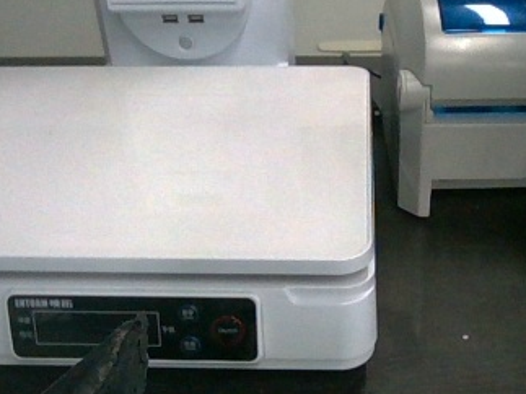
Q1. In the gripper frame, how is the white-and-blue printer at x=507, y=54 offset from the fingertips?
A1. right by 9.8 cm / down by 7.9 cm / forward by 37.5 cm

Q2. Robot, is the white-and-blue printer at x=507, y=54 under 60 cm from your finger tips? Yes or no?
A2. yes

